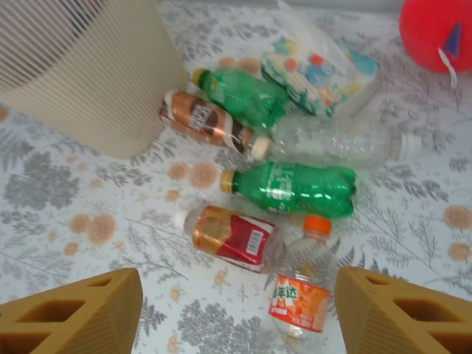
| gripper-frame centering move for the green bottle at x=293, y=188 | right 63 millimetres; down 83 millimetres |
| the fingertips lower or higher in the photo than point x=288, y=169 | lower |
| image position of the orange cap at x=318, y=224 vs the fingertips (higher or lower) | higher |
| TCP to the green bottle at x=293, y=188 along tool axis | 216 millimetres |
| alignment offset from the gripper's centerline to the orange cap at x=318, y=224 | right 90 millimetres; down 116 millimetres |
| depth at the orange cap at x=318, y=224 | 319 millimetres |
